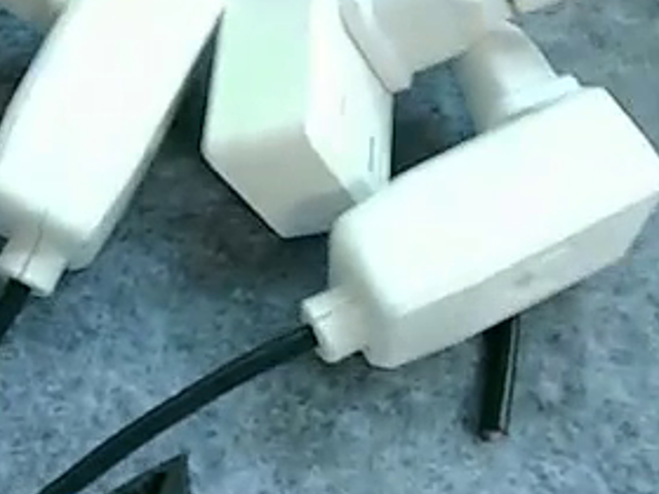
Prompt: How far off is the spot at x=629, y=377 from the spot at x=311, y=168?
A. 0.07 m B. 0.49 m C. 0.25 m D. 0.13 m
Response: A. 0.07 m

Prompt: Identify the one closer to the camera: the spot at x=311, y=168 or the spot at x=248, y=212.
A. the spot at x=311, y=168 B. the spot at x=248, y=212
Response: A. the spot at x=311, y=168

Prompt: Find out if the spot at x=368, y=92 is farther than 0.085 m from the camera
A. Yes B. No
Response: A. Yes

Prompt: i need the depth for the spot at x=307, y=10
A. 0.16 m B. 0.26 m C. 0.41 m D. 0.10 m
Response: A. 0.16 m

